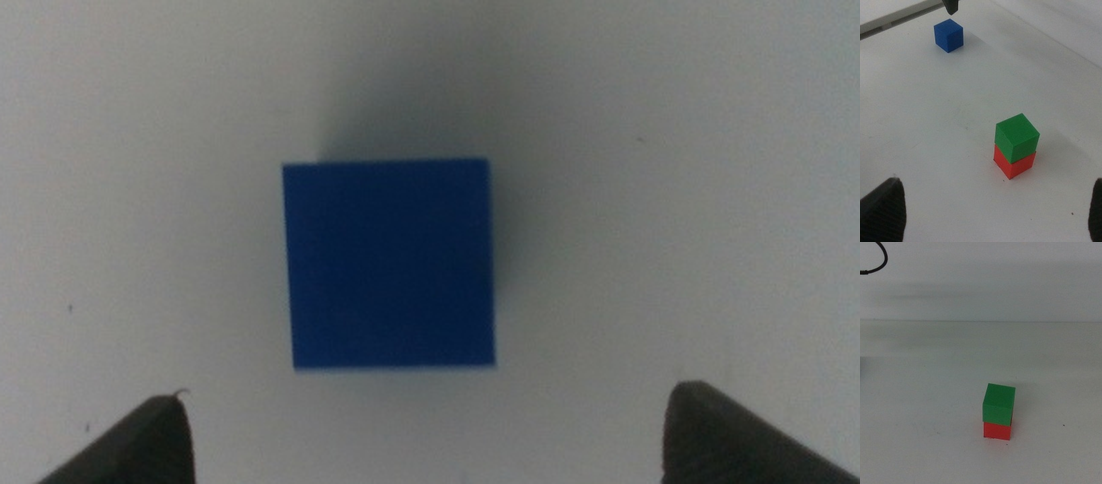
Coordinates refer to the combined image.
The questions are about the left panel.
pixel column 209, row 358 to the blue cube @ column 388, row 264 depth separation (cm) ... 5.4
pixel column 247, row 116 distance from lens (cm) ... 23.4
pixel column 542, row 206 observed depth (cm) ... 23.5
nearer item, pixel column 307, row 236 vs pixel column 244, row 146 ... pixel column 307, row 236
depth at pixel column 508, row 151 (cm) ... 23.5
